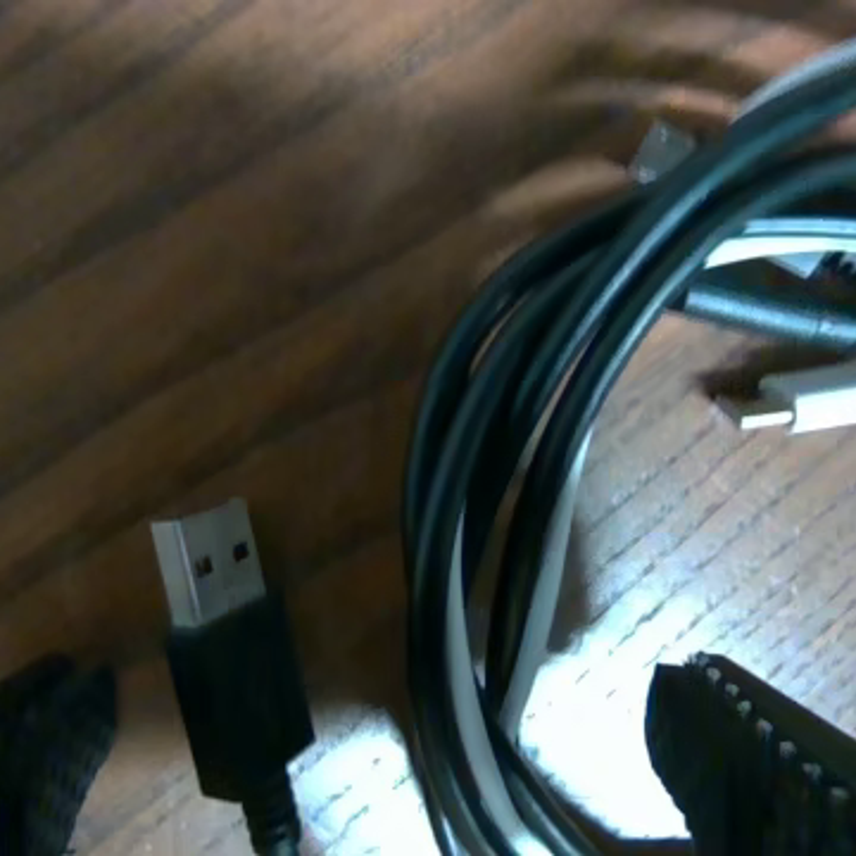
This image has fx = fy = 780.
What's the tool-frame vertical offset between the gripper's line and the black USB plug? 0.7 cm up.
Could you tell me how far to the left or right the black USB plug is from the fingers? 1.7 cm to the left.
